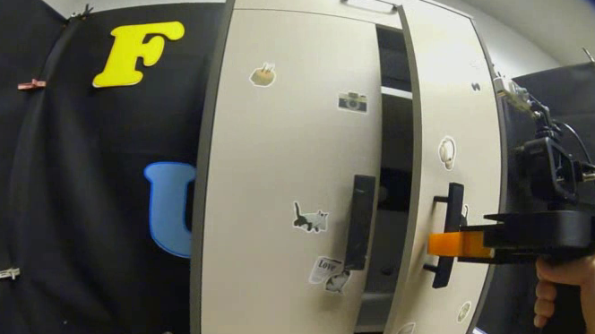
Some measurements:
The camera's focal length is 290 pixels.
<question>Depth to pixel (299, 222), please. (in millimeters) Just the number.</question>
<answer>395</answer>
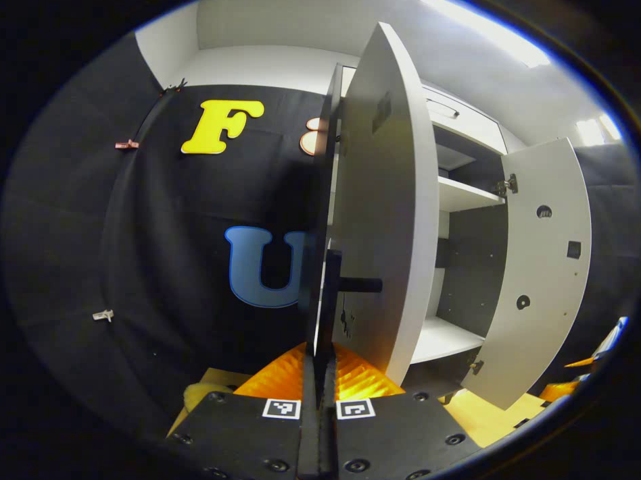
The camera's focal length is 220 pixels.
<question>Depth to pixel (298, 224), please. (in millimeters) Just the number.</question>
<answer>614</answer>
